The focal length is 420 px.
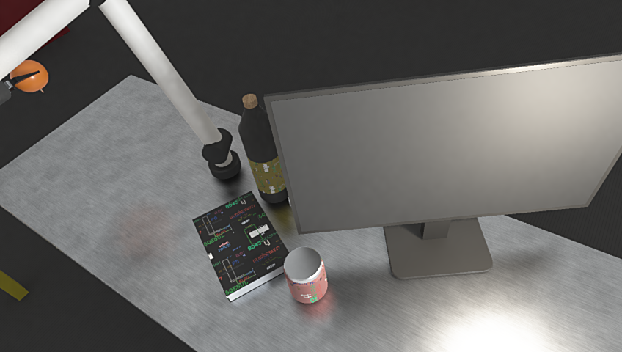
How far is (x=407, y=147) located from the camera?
2.340 ft

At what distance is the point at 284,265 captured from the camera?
0.85 meters

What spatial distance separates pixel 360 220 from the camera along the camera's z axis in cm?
87.1

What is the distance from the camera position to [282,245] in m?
0.96

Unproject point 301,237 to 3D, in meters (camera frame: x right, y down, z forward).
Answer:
(-0.024, 0.149, 1.012)

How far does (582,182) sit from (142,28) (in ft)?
3.06

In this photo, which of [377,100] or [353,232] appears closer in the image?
[377,100]

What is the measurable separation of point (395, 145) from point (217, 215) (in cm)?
52.7

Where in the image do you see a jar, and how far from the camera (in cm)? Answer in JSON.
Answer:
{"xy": [305, 274], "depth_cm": 82.8}

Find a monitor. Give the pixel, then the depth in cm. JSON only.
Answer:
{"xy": [448, 154], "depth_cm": 73.1}

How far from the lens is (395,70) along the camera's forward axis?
2.41 meters

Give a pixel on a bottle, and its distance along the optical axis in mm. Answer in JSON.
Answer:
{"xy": [262, 151], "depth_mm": 947}

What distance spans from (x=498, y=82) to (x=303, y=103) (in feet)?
0.95

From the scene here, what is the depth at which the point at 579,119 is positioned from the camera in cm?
68.1

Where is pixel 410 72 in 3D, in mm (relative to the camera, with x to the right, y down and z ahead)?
(566, -587, 2376)

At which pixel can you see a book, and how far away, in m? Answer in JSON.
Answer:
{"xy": [241, 245], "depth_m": 0.979}

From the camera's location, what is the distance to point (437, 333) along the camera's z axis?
2.713 feet

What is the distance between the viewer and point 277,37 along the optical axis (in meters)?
2.80

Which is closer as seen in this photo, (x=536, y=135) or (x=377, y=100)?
(x=377, y=100)

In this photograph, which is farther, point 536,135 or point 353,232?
point 353,232

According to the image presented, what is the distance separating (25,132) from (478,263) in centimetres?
258.3
